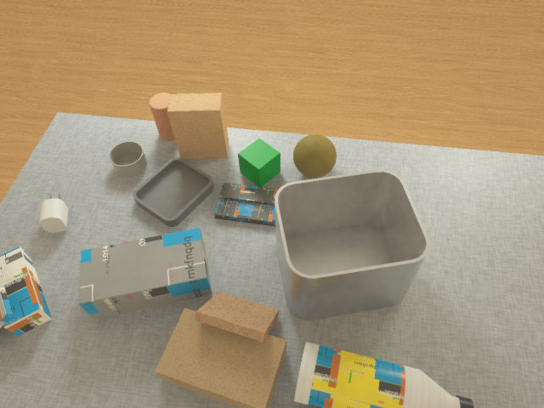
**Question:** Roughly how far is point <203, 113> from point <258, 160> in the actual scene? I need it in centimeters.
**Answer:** 10

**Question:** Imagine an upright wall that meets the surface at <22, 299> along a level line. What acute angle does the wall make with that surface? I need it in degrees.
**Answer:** 90

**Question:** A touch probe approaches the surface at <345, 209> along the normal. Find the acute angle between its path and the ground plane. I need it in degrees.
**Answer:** 0

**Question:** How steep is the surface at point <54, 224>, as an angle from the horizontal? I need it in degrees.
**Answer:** 90

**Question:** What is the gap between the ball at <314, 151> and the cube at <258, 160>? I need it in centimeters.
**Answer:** 2

